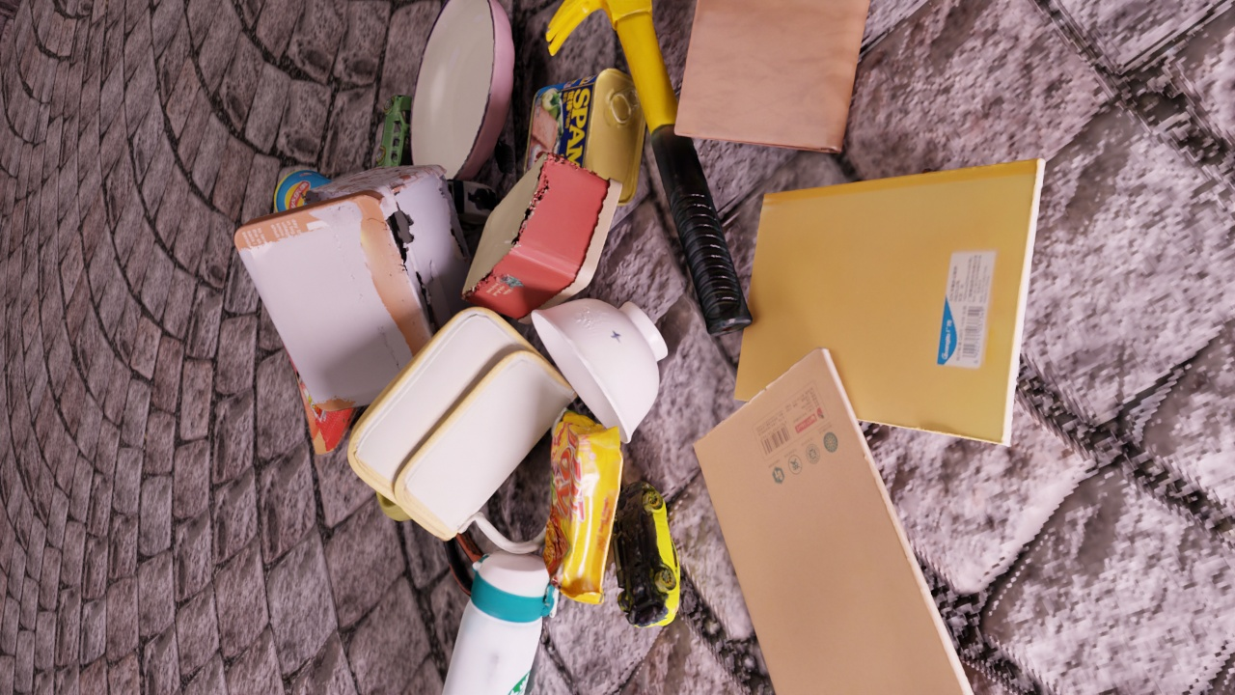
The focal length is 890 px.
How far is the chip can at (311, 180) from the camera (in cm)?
96.0
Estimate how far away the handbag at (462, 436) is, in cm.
70.2
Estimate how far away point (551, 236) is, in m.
0.636
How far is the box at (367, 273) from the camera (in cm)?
75.6
